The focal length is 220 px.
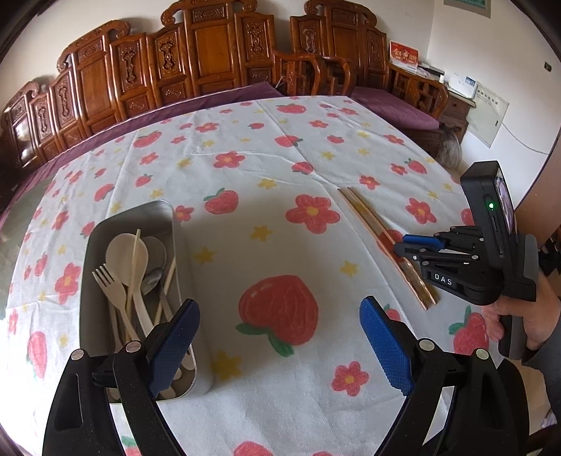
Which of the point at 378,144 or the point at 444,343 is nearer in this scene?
the point at 444,343

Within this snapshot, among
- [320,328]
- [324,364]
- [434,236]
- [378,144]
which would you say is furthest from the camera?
[378,144]

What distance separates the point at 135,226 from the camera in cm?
23.7

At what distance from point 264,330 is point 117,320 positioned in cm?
16.8

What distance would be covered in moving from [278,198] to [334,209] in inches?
3.11

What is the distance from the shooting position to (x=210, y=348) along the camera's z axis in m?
0.179

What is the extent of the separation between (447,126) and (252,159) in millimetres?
1529

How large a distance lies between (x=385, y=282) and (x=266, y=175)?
9.06 inches

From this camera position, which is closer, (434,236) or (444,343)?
(444,343)

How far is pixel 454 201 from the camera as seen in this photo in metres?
0.326

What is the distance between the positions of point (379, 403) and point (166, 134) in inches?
24.64

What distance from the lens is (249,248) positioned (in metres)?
0.255

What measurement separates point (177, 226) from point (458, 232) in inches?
12.57

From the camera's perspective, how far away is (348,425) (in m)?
0.132

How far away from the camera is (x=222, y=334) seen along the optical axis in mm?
190

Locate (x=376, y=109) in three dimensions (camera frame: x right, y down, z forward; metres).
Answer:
(0.418, -0.524, 0.806)

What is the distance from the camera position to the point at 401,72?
1.019m

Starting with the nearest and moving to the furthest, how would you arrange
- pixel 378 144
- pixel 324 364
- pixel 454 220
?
pixel 324 364, pixel 454 220, pixel 378 144

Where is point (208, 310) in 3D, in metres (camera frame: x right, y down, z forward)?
(-0.073, 0.083, 0.205)

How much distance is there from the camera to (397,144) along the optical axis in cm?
43.9

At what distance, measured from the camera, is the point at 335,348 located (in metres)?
0.183

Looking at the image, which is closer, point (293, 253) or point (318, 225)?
point (293, 253)

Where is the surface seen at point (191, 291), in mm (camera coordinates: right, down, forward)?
(-89, 62, 203)
